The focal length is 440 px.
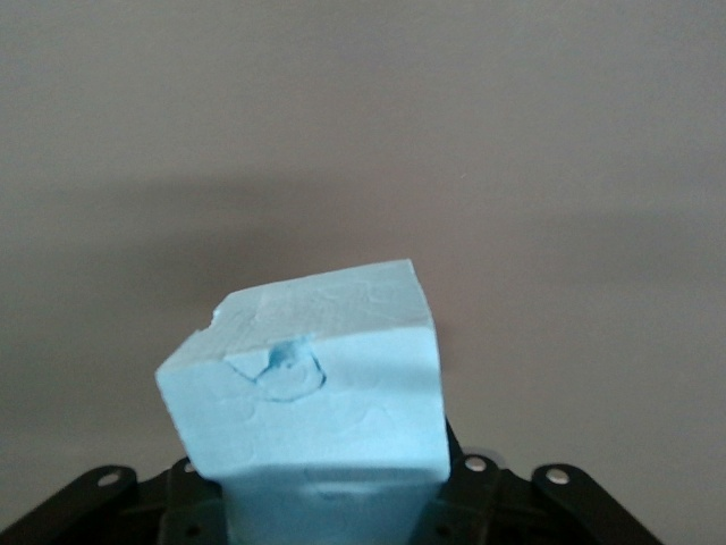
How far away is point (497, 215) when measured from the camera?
1.416 feet

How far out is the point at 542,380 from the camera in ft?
1.715

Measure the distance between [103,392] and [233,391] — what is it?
529 mm

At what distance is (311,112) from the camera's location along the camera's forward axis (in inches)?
15.31

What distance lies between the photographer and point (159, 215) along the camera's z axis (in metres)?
0.431

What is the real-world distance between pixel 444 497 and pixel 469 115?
35.7 centimetres

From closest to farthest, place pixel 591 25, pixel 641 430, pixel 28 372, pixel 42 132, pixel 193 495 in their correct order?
pixel 193 495, pixel 591 25, pixel 42 132, pixel 28 372, pixel 641 430

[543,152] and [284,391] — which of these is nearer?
[284,391]

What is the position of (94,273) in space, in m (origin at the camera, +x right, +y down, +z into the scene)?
(-0.286, -0.001, 0.460)

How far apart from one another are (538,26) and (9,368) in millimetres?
666

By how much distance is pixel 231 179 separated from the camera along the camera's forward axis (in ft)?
1.364

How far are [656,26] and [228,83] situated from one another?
361 mm

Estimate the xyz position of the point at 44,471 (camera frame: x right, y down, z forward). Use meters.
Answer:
(-0.438, 0.269, 0.593)

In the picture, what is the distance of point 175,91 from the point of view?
38.1cm

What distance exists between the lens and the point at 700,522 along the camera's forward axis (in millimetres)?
637

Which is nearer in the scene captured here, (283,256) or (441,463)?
(441,463)

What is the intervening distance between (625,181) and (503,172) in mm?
119

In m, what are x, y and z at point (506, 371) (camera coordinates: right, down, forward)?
(0.166, 0.115, 0.517)

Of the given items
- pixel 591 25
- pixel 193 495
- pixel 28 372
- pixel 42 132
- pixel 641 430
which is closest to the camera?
pixel 193 495

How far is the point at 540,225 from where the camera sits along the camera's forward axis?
436 mm

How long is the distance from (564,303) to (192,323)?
16.12 inches

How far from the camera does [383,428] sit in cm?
11.2

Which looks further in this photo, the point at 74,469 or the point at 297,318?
the point at 74,469
